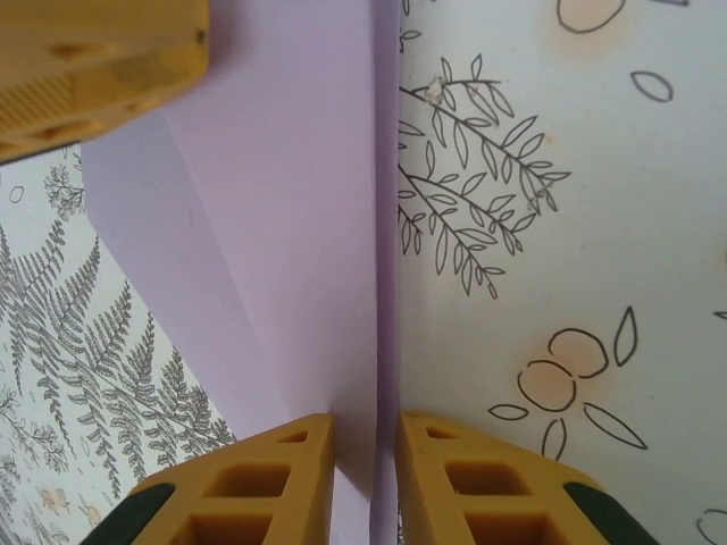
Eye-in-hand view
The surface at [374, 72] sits 78 mm from the camera.
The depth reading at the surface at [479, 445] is 75 mm.
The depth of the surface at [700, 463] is 67 mm.
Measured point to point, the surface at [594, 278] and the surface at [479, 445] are 33 mm apart.
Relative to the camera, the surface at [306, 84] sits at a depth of 84 mm.
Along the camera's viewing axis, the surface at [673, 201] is 62 mm out.
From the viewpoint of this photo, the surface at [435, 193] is 80 mm away.
